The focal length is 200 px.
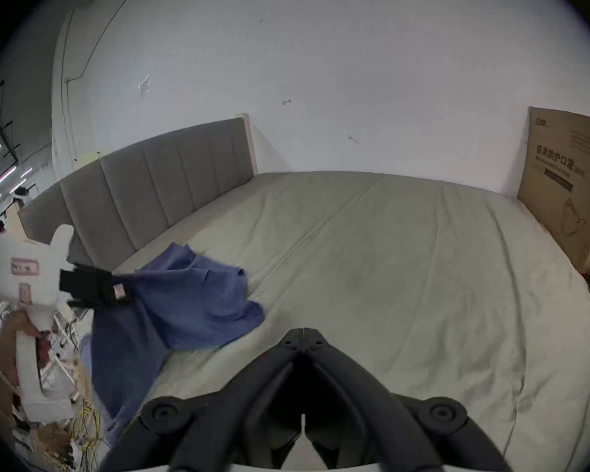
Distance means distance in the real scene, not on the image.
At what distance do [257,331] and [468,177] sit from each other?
107.5 cm

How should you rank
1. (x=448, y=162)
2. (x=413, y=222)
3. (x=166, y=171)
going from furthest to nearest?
(x=448, y=162) → (x=166, y=171) → (x=413, y=222)

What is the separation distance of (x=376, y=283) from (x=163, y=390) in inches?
15.37

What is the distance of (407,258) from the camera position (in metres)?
0.37

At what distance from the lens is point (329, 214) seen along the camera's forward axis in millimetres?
572

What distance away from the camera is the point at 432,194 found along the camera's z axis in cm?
62.8

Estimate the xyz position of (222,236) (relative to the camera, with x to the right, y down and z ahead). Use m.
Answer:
(-0.204, 0.000, 0.548)

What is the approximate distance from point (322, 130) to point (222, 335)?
97.3 cm

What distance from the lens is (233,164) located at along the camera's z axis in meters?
0.97

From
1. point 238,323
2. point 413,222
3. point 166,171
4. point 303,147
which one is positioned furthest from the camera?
point 303,147

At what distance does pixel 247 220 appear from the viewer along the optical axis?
61.6 cm

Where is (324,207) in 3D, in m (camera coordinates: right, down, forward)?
(0.092, -0.089, 0.616)

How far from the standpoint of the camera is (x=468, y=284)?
0.28 meters

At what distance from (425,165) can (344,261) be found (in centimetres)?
75.9

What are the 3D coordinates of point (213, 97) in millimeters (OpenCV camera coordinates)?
(-519, -880, 1023)

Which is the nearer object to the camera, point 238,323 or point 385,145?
point 238,323

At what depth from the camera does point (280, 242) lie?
0.48 m

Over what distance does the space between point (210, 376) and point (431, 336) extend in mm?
316

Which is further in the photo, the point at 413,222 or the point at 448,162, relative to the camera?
the point at 448,162

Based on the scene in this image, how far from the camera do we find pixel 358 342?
9.44 inches

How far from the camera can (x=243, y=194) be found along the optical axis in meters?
0.87

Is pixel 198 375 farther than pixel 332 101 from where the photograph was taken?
No

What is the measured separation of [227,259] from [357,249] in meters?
0.29
